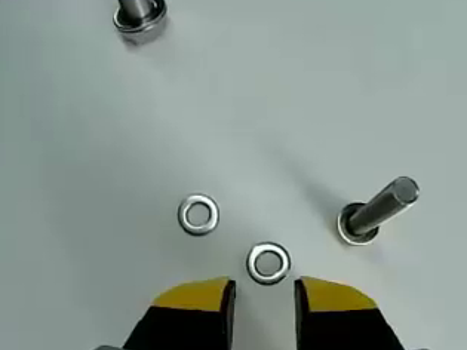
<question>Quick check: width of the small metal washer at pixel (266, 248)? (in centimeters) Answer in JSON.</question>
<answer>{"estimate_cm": 1.9}</answer>
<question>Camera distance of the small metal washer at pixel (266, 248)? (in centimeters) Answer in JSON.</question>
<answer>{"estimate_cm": 13.4}</answer>
